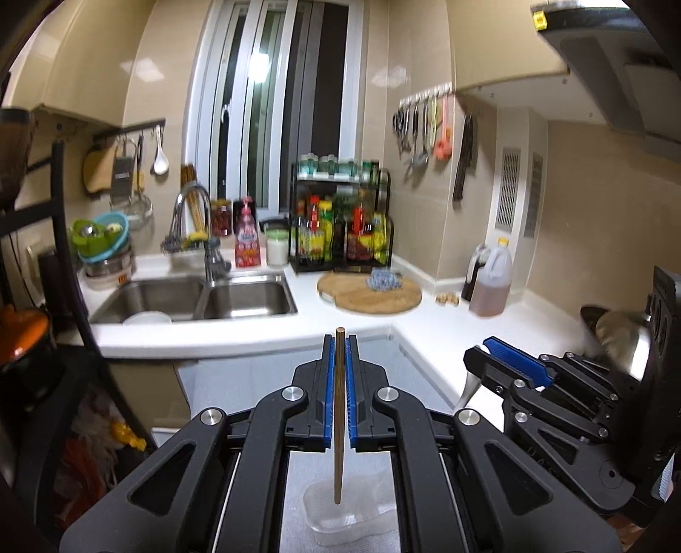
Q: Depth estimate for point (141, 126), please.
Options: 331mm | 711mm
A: 711mm
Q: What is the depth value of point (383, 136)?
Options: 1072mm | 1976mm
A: 1072mm
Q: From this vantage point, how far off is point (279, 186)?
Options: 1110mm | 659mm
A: 1110mm
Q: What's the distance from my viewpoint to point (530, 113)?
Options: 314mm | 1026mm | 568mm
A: 568mm
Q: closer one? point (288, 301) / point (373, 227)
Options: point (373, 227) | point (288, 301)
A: point (288, 301)
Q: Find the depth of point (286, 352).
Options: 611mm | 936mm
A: 611mm
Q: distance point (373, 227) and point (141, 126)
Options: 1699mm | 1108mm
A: 1108mm
